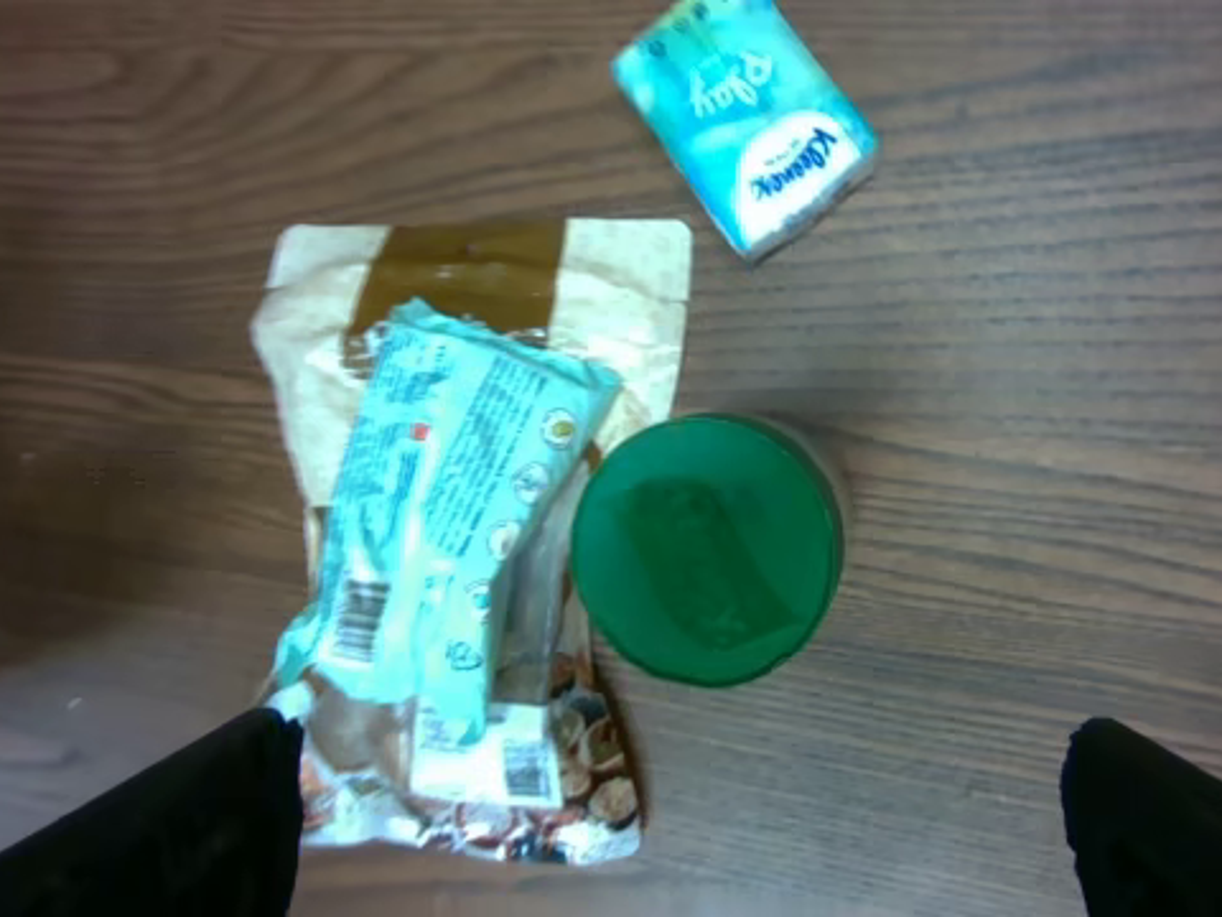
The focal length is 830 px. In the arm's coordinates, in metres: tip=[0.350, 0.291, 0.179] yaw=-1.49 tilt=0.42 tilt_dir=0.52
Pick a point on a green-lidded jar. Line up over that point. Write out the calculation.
Green-lidded jar: pixel (706, 561)
Going straight down, the gripper lands at: (785, 584)
Gap right in the image ≈ -0.019 m
Gap up in the image ≈ 0.005 m
Image right, in the arm's axes = (cos(yaw), sin(yaw)) = (cos(-1.49), sin(-1.49)) = (0.081, -0.997)
Image up, in the arm's axes = (-sin(yaw), cos(yaw)) = (0.997, 0.081)
Move = gap right · image right + gap up · image up = -0.019 · (0.081, -0.997) + 0.005 · (0.997, 0.081) = (0.003, 0.019) m
Target = tip + move = (0.350, 0.291) + (0.003, 0.019) = (0.353, 0.310) m
Length of the move = √(0.003² + 0.019²) = 0.019 m
Lined up before moving (within 0.02 m)? 0.019 < 0.02, so yes
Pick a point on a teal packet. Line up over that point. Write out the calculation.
Teal packet: pixel (757, 126)
Going straight down, the gripper lands at: (785, 584)
Gap right in the image ≈ -0.015 m
Gap up in the image ≈ 0.127 m
Image right, in the arm's axes = (cos(yaw), sin(yaw)) = (cos(-1.49), sin(-1.49)) = (0.081, -0.997)
Image up, in the arm's axes = (-sin(yaw), cos(yaw)) = (0.997, 0.081)
Move = gap right · image right + gap up · image up = -0.015 · (0.081, -0.997) + 0.127 · (0.997, 0.081) = (0.125, 0.025) m
Target = tip + move = (0.350, 0.291) + (0.125, 0.025) = (0.475, 0.316) m
Length of the move = √(0.125² + 0.025²) = 0.127 m
Lined up before moving (within 0.02 m)? 0.127 ≥ 0.02, so no
